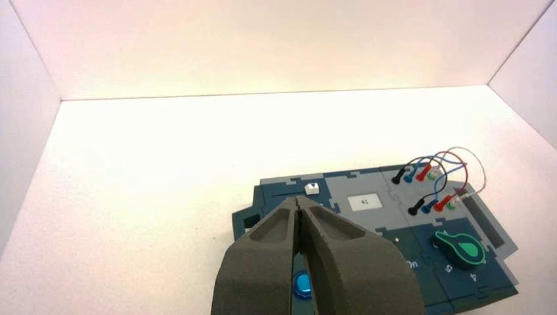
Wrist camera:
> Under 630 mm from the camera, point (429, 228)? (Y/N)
Y.
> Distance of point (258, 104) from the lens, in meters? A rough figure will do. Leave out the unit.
0.66
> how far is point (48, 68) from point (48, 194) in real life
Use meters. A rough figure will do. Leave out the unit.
0.27
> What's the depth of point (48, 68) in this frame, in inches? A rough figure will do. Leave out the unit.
22
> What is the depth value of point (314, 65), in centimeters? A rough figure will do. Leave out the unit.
67
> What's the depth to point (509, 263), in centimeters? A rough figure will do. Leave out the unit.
47
